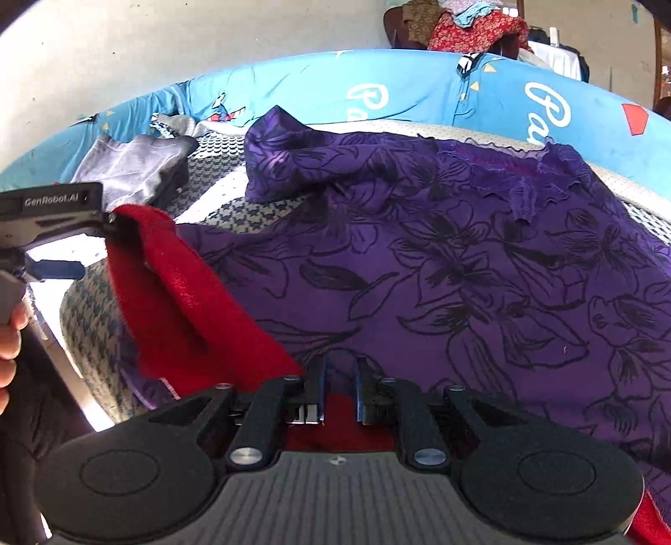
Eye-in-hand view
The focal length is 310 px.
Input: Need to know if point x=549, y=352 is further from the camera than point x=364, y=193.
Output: No.
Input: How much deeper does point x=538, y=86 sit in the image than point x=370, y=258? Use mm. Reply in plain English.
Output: The depth of point x=538, y=86 exceeds that of point x=370, y=258 by 115mm.
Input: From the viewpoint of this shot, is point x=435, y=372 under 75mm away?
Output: No.
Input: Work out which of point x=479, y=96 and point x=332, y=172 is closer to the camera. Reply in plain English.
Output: Between point x=479, y=96 and point x=332, y=172, the one closer to the camera is point x=332, y=172.
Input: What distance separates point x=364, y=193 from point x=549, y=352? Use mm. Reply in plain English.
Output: Going straight from point x=364, y=193 to point x=549, y=352 covers 229mm.
